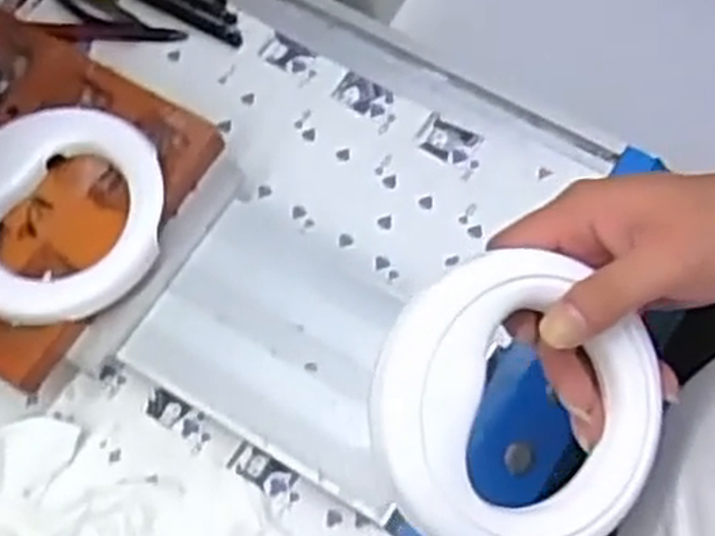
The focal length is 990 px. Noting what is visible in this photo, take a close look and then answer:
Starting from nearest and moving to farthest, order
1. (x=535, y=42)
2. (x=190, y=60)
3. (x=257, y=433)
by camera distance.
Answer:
1. (x=257, y=433)
2. (x=190, y=60)
3. (x=535, y=42)

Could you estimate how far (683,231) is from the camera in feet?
1.343

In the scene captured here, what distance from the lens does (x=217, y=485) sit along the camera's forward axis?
58.9cm

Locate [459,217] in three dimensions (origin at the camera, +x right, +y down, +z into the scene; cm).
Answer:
(6.5, -3.2, 63.4)

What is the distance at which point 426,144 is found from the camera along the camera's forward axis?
658 mm

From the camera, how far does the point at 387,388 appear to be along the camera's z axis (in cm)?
40.5

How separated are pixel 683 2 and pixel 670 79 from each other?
69mm

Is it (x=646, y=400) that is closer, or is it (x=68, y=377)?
(x=646, y=400)

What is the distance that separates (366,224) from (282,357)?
0.112 m

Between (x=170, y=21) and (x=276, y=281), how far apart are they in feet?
0.750

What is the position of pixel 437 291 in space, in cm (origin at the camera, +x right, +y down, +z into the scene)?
(3.3, 0.9, 40.9)

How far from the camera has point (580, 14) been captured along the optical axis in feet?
2.918

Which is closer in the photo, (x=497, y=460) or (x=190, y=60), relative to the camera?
(x=497, y=460)

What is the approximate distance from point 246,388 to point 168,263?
0.306 ft

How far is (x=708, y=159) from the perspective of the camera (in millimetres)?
918

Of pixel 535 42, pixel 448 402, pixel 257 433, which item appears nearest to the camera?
pixel 448 402

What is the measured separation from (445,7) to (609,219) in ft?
1.729

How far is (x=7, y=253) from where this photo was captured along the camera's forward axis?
608 mm

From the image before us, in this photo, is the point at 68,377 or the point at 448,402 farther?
the point at 68,377

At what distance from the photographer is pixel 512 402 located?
0.580 metres

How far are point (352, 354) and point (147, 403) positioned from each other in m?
0.138

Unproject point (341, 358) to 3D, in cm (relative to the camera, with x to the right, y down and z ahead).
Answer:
(-0.9, 5.2, 57.3)

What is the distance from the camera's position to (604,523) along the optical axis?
41.2cm
